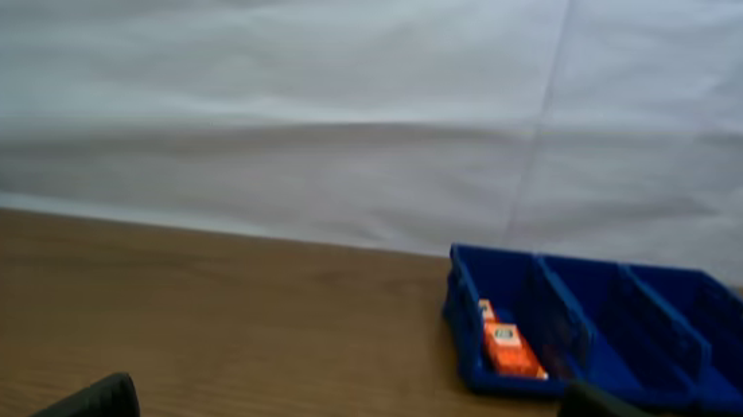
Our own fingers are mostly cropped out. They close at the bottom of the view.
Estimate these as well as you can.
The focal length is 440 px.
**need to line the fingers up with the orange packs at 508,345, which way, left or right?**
right

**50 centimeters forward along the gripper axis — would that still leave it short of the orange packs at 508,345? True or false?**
False.

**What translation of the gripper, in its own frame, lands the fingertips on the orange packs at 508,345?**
14.6 centimeters right, 20.1 centimeters down and 27.1 centimeters forward.

